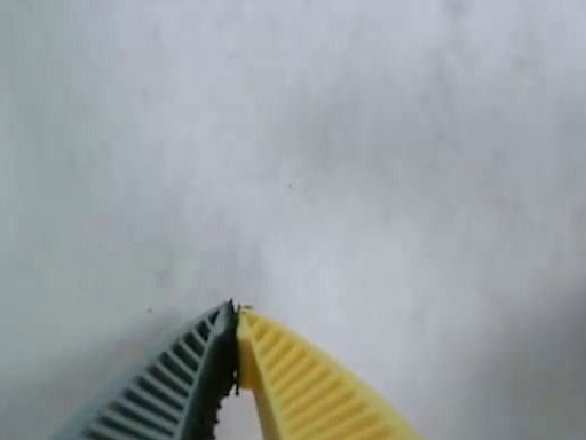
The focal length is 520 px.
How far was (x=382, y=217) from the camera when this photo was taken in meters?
0.148

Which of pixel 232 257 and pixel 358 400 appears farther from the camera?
pixel 232 257

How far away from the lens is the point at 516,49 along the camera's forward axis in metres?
0.156

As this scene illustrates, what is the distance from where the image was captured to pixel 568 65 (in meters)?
0.156

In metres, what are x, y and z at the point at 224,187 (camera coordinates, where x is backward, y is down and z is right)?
(-0.149, -0.009, -0.020)

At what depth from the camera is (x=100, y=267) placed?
5.72 inches

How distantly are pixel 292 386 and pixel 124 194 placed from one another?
0.263 ft

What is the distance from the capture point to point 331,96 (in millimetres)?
154

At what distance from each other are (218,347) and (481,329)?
0.075 m

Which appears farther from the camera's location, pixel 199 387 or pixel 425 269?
pixel 425 269

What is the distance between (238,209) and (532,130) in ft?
0.287

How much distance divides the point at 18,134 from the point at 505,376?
15.4 cm

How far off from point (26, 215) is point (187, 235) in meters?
0.047

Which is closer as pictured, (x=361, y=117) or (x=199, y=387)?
(x=199, y=387)

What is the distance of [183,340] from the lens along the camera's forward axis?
111mm

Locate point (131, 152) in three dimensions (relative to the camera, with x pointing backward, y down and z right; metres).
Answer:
(-0.151, -0.020, -0.048)

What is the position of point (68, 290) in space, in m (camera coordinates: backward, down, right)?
(-0.144, 0.020, -0.064)

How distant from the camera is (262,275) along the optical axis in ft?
0.475

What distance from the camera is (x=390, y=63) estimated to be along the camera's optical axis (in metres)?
0.155

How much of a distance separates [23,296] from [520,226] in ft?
0.464

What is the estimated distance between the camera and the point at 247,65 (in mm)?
156
